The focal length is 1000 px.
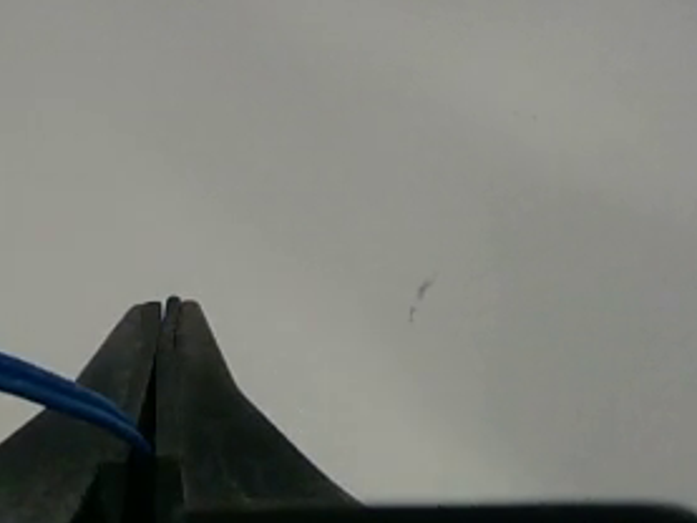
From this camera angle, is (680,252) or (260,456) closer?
(260,456)

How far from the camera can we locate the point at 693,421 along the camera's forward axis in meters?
0.250

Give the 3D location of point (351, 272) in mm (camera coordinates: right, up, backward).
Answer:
(0, -3, -312)

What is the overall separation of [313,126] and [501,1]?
0.241ft

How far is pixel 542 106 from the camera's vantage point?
301 millimetres

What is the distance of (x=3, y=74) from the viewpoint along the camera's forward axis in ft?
1.470

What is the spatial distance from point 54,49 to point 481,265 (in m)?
0.244

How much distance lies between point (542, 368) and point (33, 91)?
268 millimetres

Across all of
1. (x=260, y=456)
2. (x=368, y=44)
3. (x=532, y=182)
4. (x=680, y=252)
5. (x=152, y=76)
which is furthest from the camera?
(x=152, y=76)

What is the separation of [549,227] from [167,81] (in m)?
0.174

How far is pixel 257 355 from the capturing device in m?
0.318

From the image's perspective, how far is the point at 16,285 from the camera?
1.275 ft

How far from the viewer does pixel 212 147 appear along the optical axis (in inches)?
14.26

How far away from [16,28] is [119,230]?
151 millimetres

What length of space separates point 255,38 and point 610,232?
16.0cm

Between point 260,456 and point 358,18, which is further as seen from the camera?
point 358,18

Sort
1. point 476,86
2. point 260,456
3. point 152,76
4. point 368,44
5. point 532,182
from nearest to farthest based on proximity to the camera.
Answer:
point 260,456, point 532,182, point 476,86, point 368,44, point 152,76

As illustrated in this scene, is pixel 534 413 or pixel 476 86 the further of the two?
pixel 476 86

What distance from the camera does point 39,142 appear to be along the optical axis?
1.363ft

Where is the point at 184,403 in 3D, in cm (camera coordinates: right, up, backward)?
(-1.7, -1.4, -10.1)

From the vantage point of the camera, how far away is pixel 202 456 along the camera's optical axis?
8.8 centimetres

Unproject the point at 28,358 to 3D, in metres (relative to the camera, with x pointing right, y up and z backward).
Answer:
(-0.121, -0.037, -0.369)

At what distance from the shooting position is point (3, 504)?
7.5cm
